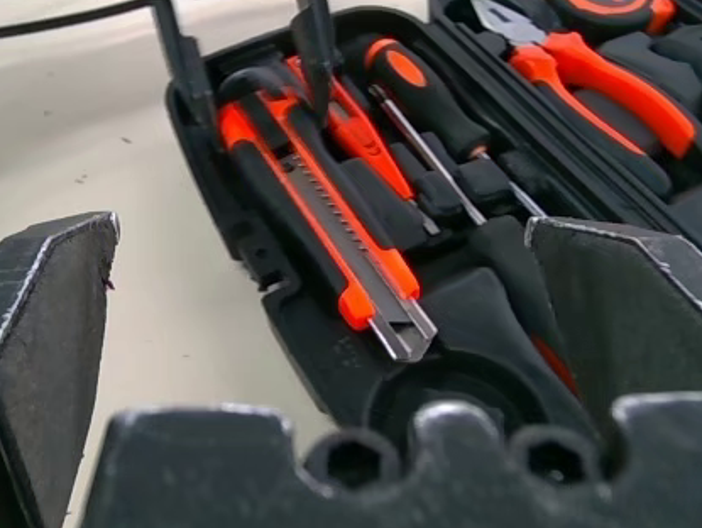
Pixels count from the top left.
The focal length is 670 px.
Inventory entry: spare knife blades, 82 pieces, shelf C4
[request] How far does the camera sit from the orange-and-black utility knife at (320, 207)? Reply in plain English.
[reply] 26.4cm.
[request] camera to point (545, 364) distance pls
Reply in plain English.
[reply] It's roughly 23.8cm from the lens.
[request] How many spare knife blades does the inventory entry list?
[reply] 82 pieces
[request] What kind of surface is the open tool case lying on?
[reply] It is lying on a plain, pale cream or off-white surface.
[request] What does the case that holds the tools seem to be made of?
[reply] It seems to be made of molded black plastic.
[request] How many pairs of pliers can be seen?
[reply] One pair
